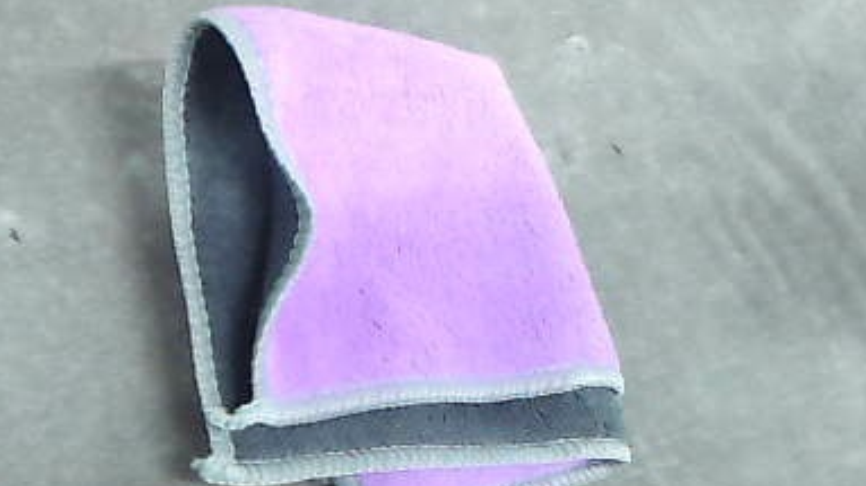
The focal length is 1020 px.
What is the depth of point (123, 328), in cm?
27.1
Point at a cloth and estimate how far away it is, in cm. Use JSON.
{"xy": [396, 324], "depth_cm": 26.6}
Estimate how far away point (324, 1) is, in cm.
35.1
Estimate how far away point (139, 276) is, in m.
0.280
